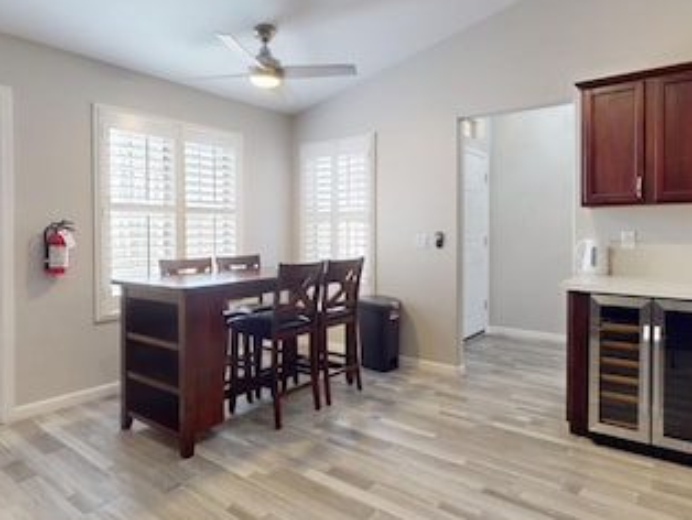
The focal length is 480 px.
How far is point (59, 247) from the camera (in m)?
3.281
